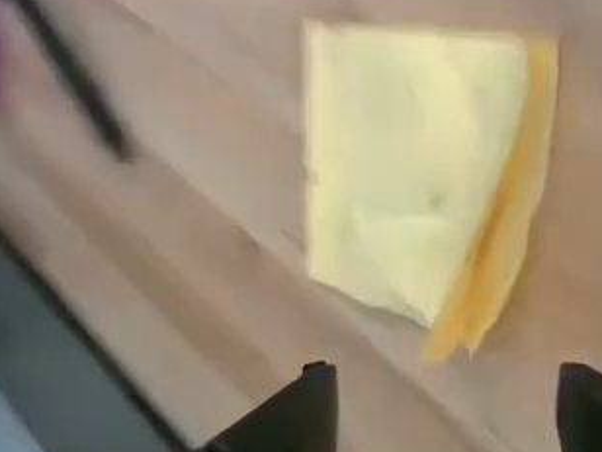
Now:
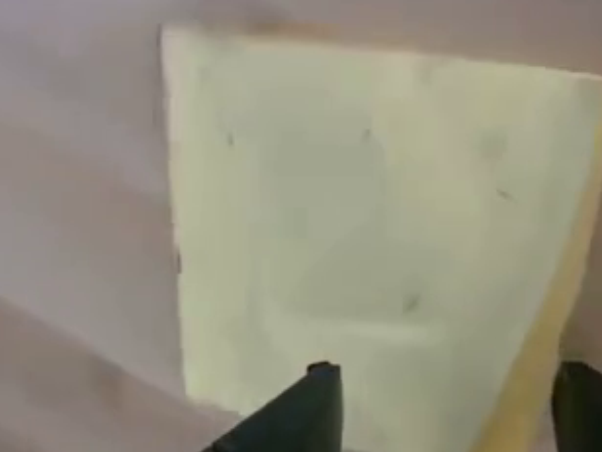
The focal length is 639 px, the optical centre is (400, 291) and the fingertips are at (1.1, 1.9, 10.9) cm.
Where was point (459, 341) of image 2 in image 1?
[461, 225]
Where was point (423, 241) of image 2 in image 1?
[441, 159]
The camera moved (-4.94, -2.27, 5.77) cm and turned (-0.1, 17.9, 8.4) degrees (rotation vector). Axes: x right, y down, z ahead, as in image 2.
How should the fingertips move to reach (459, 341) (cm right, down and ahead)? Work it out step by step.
Match in image 1: (461, 225)
Lens distortion: small
With the camera's turn undone = (461, 225) rotated by (0.1, -17.9, -8.4) degrees = (249, 229)
Parallax in x = 249 − 459 = -210 px
Pixels from centre = 249 − 400 = -151 px
Depth = (focal length × move right − pixels from centre × move ahead) ÷ parallax = (639 × (-4.94) − (-151) × 5.77) ÷ (-210) = (-3156.66 − (-871.27)) ÷ (-210) = -2285.39 ÷ (-210) = 10.9 cm
Right of the camera = (x − centre x) × depth ÷ focal length = (459 − 400) × 10.9 ÷ 639 = 1.0 cm
Down from the camera = (y − centre y) × depth ÷ focal length = (341 − 291) × 10.9 ÷ 639 = 0.9 cm
From the fingertips = (right, down, depth) − fingertips = (1.0, 0.9, 10.9) − (1.1, 1.9, 10.9) = (-0.1, -1.0, 0.0) cm
Is that point where the fingertips would close? yes
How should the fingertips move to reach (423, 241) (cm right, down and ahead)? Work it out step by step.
Match in image 1: (441, 159)
Lens distortion: small
With the camera's turn undone = (441, 159) rotated by (0.1, -17.9, -8.4) degrees = (218, 164)
Parallax in x = 218 − 423 = -205 px
Pixels from centre = 218 − 400 = -182 px
Depth = (focal length × move right − pixels from centre × move ahead) ÷ parallax = (639 × (-4.94) − (-182) × 5.77) ÷ (-205) = (-3156.66 − (-1050.14)) ÷ (-205) = -2106.52 ÷ (-205) = 10.3 cm
Right of the camera = (x − centre x) × depth ÷ focal length = (423 − 400) × 10.3 ÷ 639 = 0.4 cm
Down from the camera = (y − centre y) × depth ÷ focal length = (241 − 291) × 10.3 ÷ 639 = -0.8 cm
From the fingertips = (right, down, depth) − fingertips = (0.4, -0.8, 10.3) − (1.1, 1.9, 10.9) = (-0.7, -2.7, -0.6) cm
Is that point where the fingertips would close? no
